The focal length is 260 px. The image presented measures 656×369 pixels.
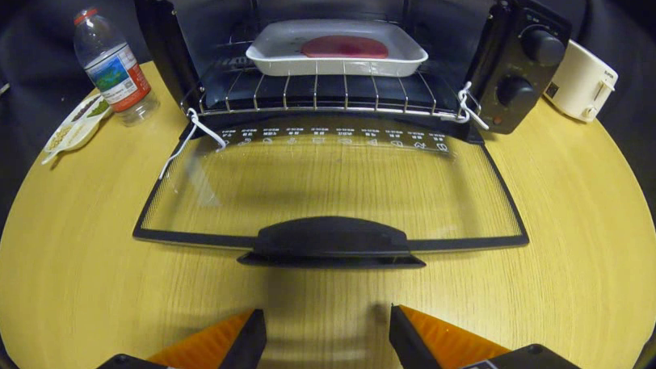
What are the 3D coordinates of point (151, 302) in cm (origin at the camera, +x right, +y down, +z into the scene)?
(-12.6, 9.3, 13.3)

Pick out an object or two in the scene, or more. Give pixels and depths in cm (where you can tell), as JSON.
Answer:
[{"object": "flat food wrapper", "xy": [77, 127]}, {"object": "white tray", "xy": [279, 56]}, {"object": "black toaster oven", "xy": [522, 69], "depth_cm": 15.7}, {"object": "wire rack", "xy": [320, 94]}, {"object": "water bottle", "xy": [114, 69]}, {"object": "white appliance", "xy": [582, 81]}]

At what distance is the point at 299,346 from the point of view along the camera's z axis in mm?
123

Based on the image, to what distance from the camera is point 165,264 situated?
0.505 ft

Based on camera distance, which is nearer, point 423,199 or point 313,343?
point 313,343

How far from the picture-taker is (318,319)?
13.6 cm

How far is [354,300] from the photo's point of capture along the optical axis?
0.475ft

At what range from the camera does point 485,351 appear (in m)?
0.071

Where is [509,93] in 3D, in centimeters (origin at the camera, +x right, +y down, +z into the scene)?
(16.3, -9.9, 17.8)

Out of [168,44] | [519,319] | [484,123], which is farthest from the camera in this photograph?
[484,123]

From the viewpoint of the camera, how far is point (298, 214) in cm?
18.3

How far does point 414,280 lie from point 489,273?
6.1 centimetres

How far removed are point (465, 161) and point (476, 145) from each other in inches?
1.55

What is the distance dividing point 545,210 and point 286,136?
0.905ft

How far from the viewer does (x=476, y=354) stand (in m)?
0.071

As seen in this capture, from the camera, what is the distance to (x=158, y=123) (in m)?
0.268

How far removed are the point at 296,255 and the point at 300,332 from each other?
5.6cm

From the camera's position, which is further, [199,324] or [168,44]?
[168,44]
